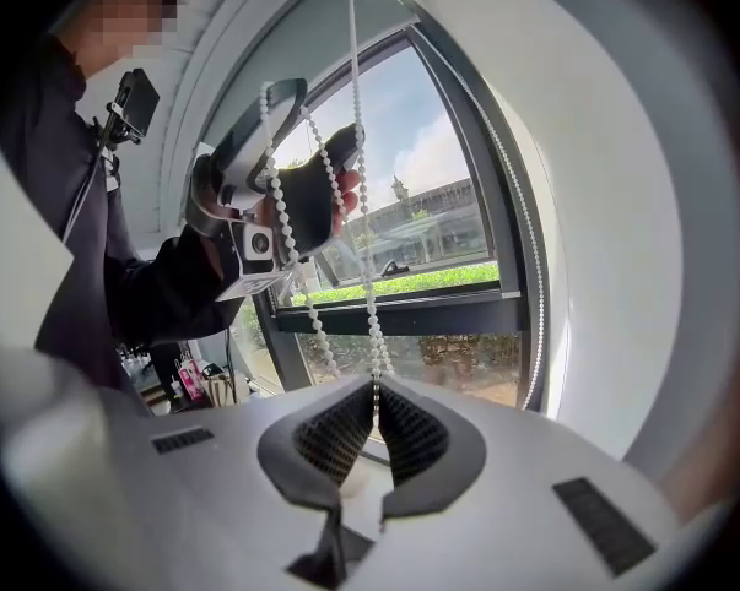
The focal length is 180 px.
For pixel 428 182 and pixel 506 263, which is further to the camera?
pixel 428 182

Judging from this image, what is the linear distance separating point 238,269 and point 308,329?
1.723ft

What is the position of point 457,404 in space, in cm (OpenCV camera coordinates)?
(3.8, 4.9, 7.1)

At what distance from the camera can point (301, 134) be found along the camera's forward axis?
0.559 metres

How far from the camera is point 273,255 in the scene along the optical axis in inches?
6.48

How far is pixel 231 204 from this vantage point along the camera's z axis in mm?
125

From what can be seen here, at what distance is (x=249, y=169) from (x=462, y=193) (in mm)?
616

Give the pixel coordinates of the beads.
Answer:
(365, 260)

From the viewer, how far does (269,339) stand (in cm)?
76.8

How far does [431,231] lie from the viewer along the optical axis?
2.067 feet

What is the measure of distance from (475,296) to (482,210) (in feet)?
1.244

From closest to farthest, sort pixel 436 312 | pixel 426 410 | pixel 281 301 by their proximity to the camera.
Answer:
pixel 426 410 → pixel 436 312 → pixel 281 301

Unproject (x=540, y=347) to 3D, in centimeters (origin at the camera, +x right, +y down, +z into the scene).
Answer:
(28.6, 9.1, 23.9)

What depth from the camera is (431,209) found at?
0.591 meters

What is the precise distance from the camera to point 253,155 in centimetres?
9.7

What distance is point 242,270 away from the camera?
13.8cm

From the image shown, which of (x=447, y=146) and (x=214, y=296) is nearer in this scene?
(x=214, y=296)

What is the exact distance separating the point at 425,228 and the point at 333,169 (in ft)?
1.859
